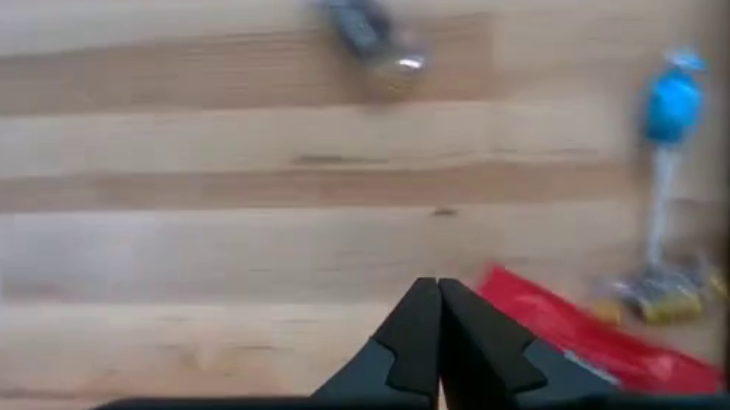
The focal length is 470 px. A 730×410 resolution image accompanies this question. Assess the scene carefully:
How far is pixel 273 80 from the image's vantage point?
0.211 metres

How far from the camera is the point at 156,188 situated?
22.2 cm

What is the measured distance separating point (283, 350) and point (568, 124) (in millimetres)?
161

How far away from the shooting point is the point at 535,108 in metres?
0.198

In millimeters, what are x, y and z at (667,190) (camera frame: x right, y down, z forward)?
(129, -6, 193)

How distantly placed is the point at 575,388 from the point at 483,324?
0.074 ft

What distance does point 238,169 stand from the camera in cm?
21.7

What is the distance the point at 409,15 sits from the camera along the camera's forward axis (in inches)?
7.94

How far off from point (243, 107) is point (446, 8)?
97mm

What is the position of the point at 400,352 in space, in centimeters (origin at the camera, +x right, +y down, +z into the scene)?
(0.5, 2.1, 6.8)

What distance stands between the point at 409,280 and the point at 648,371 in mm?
111

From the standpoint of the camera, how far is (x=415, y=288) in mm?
98

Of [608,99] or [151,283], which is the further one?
[151,283]

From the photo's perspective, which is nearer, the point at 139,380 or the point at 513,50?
the point at 513,50

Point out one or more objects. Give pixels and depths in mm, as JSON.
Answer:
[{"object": "lollipop", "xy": [673, 99], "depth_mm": 183}, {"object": "red packet", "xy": [593, 347], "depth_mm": 198}]

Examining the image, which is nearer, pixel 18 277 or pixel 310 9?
pixel 310 9

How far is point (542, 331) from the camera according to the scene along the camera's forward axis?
20.1 cm

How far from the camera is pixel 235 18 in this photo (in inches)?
8.31
